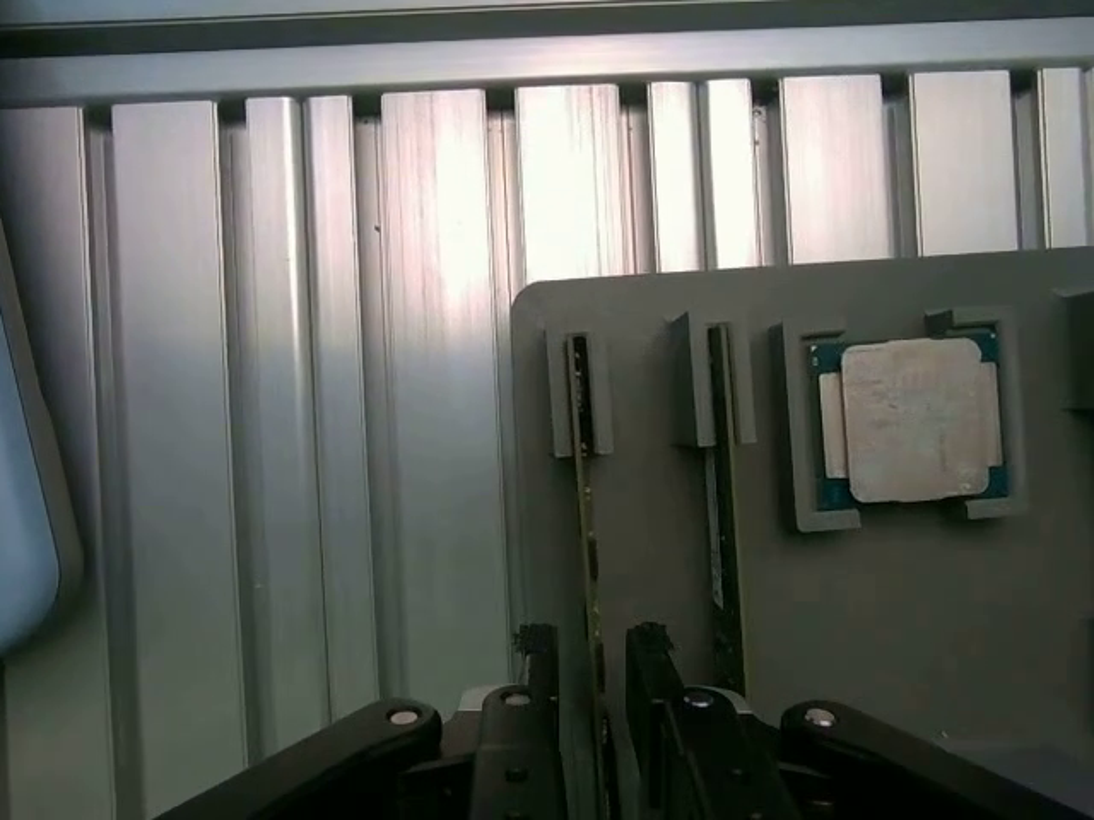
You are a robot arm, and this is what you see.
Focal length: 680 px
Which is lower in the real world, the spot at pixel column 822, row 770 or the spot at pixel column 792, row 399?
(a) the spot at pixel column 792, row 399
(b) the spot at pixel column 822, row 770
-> a
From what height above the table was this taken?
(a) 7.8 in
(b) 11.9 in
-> a
